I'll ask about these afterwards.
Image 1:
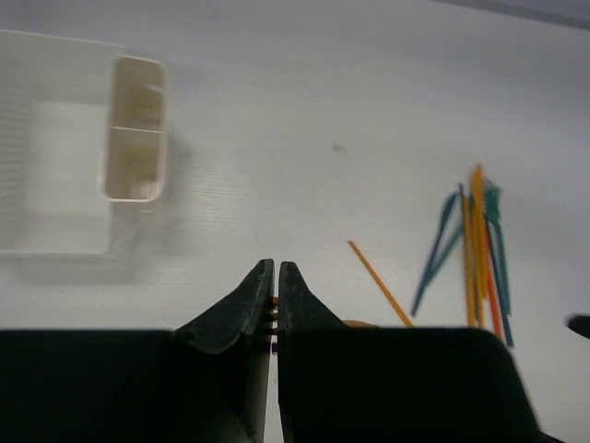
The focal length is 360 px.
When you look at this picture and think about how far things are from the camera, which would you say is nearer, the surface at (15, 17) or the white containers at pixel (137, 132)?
The white containers at pixel (137, 132)
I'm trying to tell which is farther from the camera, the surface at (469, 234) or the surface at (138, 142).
The surface at (469, 234)
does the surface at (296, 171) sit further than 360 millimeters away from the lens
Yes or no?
Yes
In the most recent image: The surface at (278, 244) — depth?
442 millimeters
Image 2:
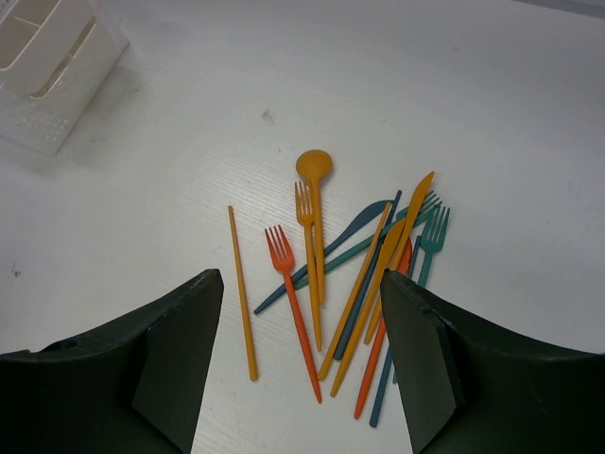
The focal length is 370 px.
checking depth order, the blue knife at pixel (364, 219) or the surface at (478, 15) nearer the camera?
The blue knife at pixel (364, 219)
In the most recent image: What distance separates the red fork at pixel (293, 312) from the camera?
370 millimeters
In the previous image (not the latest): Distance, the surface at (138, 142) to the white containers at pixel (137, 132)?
24 millimeters
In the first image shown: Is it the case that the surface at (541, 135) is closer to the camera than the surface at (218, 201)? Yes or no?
No
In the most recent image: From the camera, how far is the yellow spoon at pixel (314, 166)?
418 millimeters
